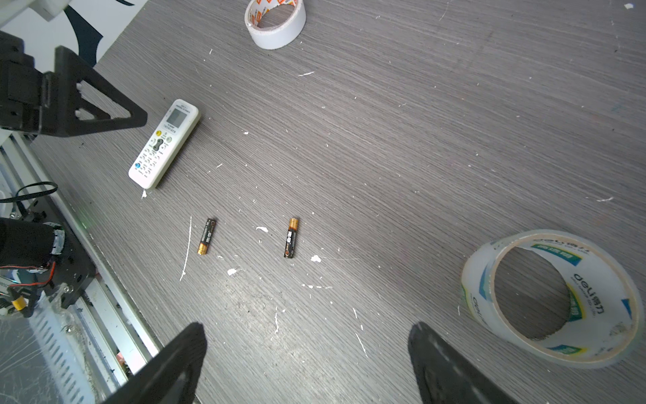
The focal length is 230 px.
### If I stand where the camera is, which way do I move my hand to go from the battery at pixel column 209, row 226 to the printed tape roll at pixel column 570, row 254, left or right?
Right

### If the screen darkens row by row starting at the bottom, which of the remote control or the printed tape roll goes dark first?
The printed tape roll

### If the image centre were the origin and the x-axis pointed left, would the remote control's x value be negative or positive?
Positive

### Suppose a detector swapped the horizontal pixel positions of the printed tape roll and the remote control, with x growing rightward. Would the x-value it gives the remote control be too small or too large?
Too large

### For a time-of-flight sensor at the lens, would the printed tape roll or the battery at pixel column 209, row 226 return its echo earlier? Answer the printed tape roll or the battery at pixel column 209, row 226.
The printed tape roll

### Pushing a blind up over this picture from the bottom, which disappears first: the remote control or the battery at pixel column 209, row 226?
The battery

